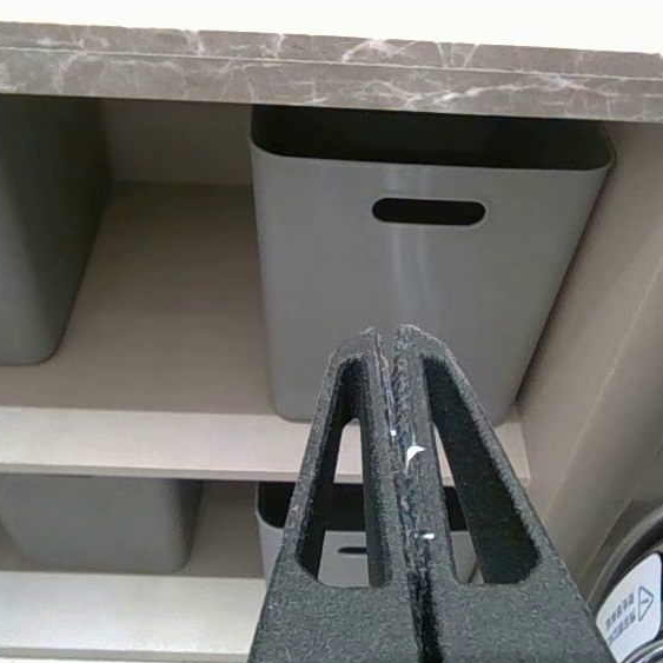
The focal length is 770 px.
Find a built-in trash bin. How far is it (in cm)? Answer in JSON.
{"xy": [419, 206], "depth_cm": 54.9}
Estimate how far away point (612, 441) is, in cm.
57.5
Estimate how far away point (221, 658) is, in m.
1.017
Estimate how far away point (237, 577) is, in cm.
107.8
